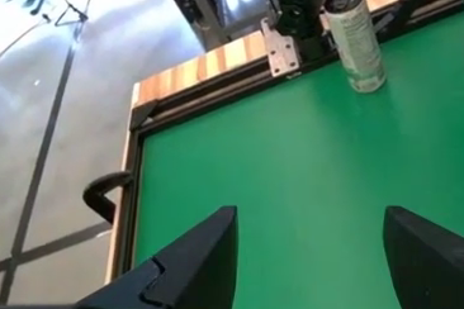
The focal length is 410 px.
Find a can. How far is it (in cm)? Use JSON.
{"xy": [351, 31], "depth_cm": 55.5}
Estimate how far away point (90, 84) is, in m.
2.783
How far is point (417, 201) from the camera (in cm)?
50.5
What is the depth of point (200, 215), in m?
0.623
